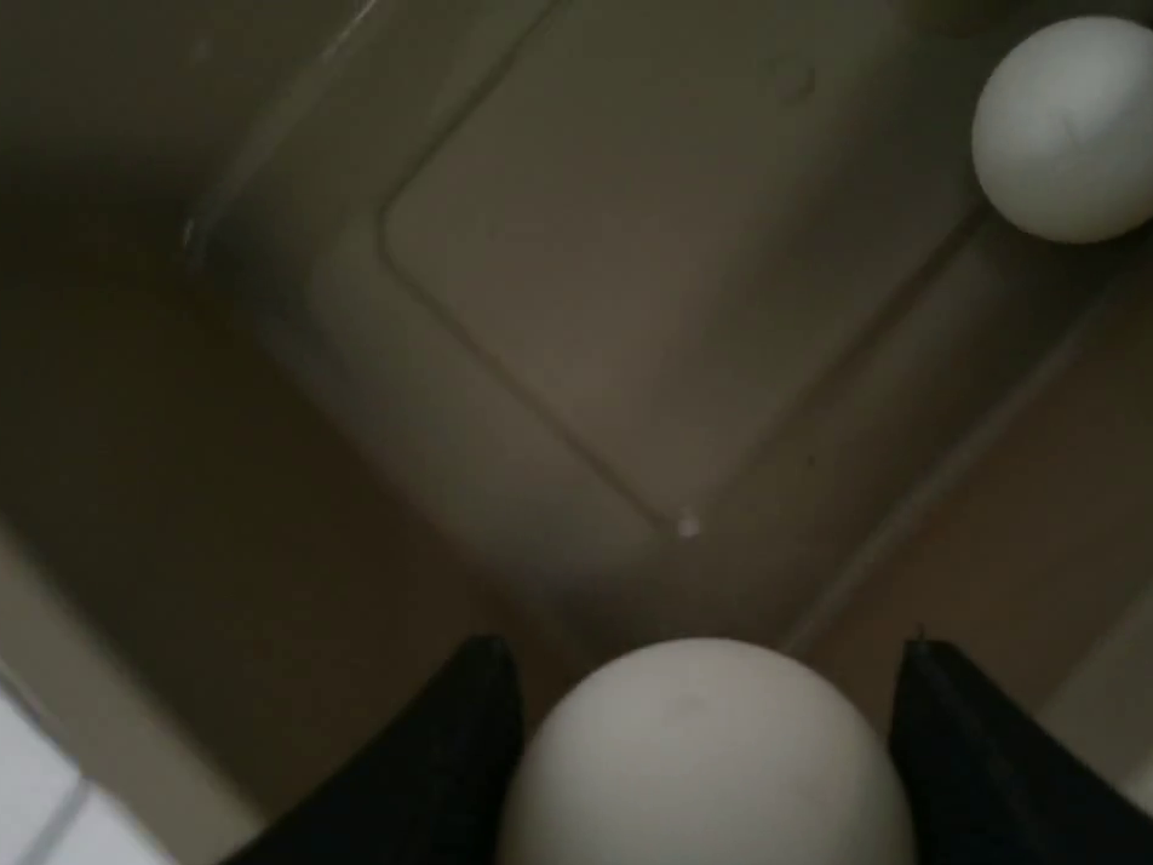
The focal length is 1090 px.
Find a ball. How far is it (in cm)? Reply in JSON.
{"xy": [704, 765], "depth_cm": 9.4}
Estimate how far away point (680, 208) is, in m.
0.238
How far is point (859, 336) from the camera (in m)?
0.233
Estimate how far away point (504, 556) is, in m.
0.241
